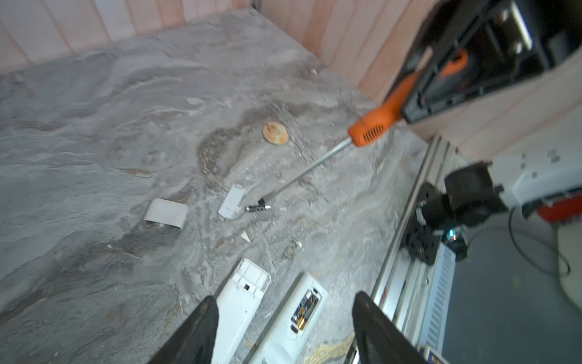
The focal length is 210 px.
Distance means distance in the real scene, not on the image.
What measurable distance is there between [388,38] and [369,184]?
1.353ft

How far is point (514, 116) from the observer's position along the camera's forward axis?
53.7 centimetres

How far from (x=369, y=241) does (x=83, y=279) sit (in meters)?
0.441

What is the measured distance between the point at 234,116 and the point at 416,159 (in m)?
0.481

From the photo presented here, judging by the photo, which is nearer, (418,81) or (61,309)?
(418,81)

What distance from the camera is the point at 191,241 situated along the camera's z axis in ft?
1.003

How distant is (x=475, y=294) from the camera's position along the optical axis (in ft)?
1.363

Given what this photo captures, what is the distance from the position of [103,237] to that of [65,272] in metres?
0.051

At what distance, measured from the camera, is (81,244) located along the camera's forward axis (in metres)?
0.264

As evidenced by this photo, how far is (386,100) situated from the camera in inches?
6.80

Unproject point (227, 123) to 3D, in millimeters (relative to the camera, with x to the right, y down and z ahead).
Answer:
(-135, -115, 432)

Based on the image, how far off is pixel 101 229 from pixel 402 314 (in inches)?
19.24

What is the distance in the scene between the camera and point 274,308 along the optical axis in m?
0.299

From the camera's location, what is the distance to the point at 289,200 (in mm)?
389

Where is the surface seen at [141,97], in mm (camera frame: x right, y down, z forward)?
(-295, -157, 400)

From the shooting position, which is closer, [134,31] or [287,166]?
[287,166]

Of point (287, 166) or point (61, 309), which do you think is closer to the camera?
point (61, 309)

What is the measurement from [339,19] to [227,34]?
33.4cm

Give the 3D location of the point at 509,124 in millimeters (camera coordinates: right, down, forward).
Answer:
(562, -137, 552)

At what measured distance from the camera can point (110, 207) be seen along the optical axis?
29.4cm

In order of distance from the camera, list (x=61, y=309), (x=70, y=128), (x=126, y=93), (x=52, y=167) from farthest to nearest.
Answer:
(x=126, y=93) → (x=70, y=128) → (x=52, y=167) → (x=61, y=309)

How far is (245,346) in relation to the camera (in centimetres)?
26.7

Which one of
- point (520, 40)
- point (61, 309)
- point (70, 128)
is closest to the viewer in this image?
point (520, 40)
